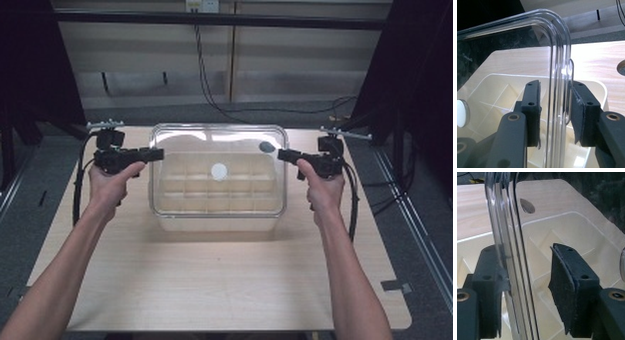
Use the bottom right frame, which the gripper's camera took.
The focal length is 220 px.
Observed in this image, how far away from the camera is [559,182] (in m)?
0.164

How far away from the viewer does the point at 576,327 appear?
0.082 m

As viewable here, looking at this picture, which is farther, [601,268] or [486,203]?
[486,203]

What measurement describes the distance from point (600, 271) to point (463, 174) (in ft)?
5.379

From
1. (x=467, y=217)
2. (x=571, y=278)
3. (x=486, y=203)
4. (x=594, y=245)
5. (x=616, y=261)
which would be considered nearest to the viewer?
(x=571, y=278)

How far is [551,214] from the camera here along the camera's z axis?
163 mm

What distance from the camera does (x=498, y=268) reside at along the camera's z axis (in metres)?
0.085

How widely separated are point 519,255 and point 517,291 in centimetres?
1.5

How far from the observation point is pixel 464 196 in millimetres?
391

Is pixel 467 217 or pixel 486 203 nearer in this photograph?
pixel 467 217

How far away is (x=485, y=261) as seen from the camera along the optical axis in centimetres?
8.7

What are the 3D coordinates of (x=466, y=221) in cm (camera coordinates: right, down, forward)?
(-12.8, -5.8, 35.1)

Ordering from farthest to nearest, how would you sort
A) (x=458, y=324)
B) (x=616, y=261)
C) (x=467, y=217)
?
(x=467, y=217)
(x=616, y=261)
(x=458, y=324)

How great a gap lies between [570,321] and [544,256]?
0.269ft

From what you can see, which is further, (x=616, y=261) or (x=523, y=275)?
(x=616, y=261)

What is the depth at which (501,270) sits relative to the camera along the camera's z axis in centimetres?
8.9

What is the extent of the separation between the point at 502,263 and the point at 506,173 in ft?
0.123

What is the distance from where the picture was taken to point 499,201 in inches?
3.40

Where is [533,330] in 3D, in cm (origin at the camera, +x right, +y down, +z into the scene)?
(-0.4, 3.3, 9.7)

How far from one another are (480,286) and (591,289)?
0.126 ft

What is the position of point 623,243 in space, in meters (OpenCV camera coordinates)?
(0.090, -0.014, 0.255)

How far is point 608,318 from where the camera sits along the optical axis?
0.220ft

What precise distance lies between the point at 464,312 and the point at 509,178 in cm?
5.6
